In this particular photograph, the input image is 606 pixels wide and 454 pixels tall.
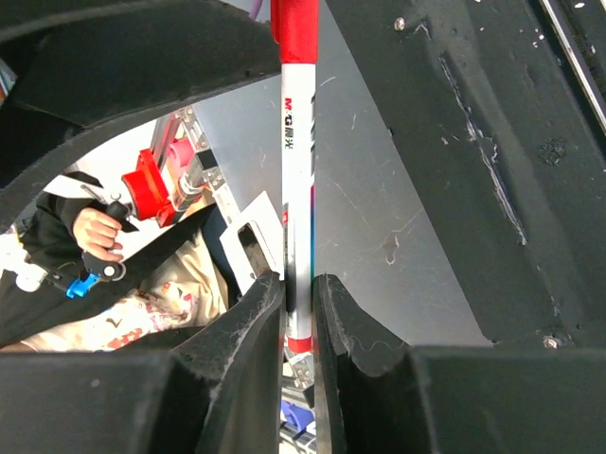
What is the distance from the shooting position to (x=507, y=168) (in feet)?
0.855

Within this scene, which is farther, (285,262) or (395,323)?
(395,323)

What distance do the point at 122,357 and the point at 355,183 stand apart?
37.0 centimetres

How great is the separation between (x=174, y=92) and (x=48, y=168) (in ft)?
0.153

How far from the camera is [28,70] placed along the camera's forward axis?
0.121 m

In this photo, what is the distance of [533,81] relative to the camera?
0.755ft

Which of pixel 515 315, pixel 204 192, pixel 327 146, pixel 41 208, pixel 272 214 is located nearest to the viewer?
pixel 515 315

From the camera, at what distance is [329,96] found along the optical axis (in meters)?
0.377

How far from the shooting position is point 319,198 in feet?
1.480

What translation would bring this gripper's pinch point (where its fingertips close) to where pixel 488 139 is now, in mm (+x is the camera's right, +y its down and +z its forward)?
(122, -75, 115)

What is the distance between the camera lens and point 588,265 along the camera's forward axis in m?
0.240

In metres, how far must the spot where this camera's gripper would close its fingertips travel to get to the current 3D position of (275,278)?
0.026

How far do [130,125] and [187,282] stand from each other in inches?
33.93

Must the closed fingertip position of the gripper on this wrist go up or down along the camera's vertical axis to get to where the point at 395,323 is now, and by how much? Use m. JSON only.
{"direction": "down", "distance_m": 0.082}

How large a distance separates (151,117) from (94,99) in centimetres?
1.8

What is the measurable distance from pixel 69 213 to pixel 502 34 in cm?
87.9

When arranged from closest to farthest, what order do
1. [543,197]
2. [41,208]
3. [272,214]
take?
[543,197], [272,214], [41,208]

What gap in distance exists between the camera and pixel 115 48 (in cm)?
12.7

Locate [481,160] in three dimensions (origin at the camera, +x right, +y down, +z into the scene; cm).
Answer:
(12.0, -4.5, 27.3)

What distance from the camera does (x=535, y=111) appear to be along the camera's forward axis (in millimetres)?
234

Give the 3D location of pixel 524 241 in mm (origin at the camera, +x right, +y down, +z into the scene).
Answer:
(146, 10, 268)

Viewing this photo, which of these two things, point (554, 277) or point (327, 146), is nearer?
point (554, 277)

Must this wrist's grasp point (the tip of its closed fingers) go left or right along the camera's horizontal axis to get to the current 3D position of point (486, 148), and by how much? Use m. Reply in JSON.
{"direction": "right", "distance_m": 0.122}

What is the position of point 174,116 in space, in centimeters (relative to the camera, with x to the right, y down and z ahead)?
(-22.2, -19.1, 71.1)

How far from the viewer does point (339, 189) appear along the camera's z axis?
1.370ft

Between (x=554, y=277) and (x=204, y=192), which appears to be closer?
(x=554, y=277)

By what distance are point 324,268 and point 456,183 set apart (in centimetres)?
23.4
